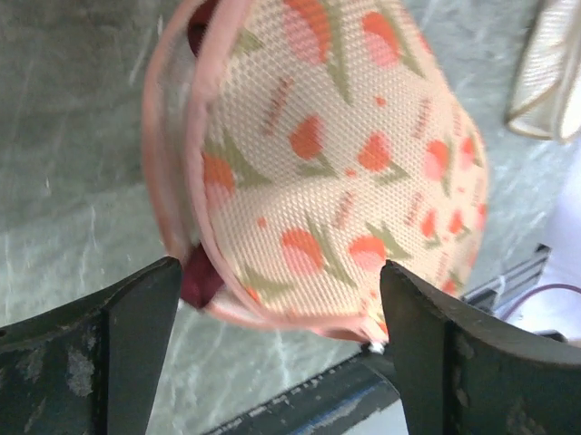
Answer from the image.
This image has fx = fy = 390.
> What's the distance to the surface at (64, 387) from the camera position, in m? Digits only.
0.075
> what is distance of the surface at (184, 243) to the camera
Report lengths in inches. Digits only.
6.0
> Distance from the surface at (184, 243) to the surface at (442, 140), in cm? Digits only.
15.6
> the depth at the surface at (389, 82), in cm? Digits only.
17.9
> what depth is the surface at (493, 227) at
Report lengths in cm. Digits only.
46.9
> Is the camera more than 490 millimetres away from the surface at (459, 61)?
No
